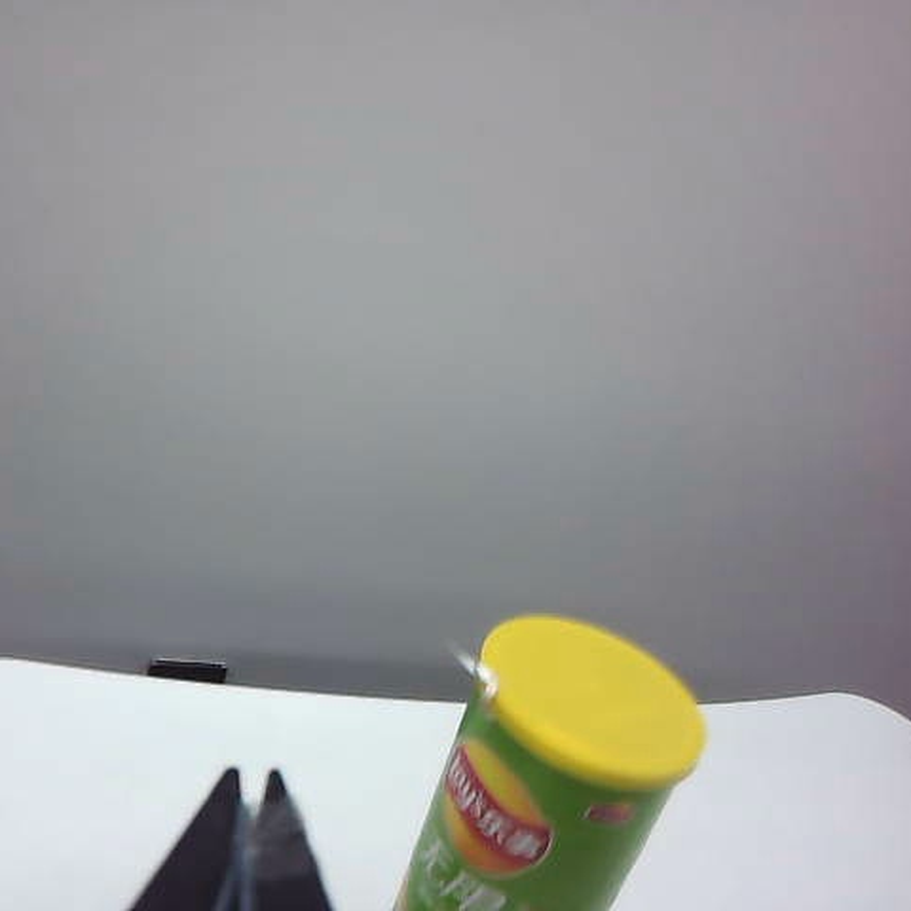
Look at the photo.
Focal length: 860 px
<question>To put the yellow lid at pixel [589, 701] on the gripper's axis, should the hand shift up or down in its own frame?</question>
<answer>down</answer>
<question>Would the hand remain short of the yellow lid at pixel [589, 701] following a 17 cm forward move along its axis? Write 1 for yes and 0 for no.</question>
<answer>0</answer>
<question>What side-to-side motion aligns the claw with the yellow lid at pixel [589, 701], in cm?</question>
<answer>right: 8.7</answer>
